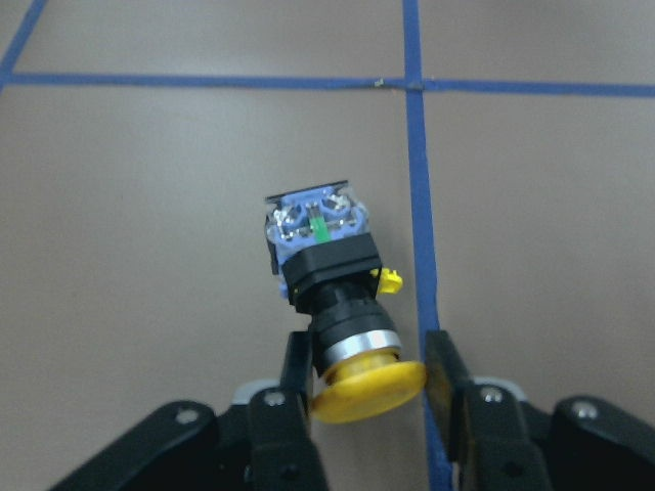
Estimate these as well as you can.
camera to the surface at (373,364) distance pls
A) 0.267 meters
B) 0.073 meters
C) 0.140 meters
C)
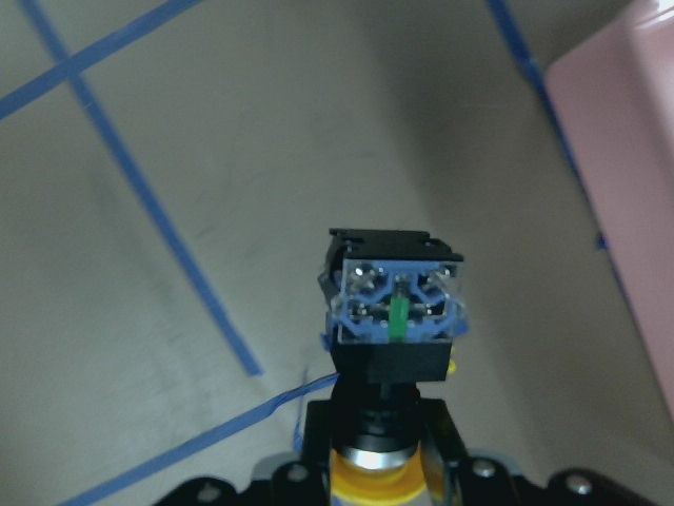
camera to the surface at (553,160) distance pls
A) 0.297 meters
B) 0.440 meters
A)
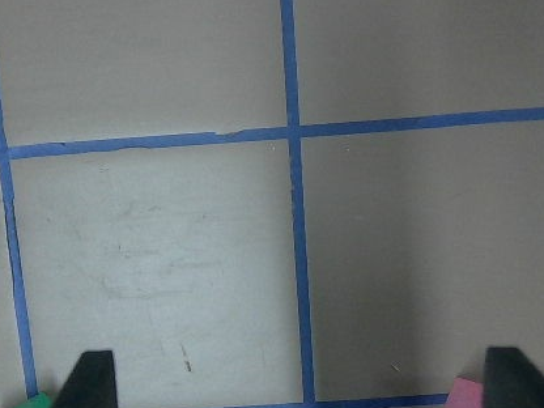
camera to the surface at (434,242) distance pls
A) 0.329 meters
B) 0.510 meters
B)
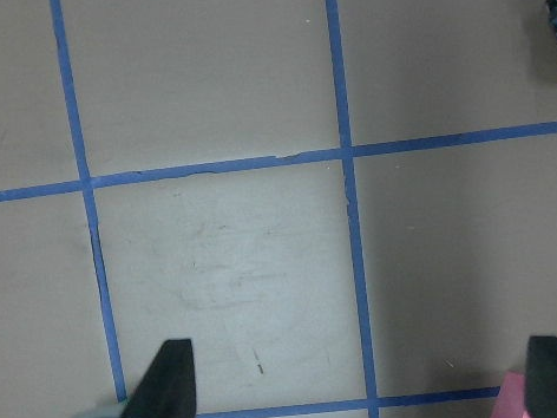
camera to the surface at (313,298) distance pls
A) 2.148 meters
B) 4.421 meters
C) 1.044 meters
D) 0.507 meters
D)
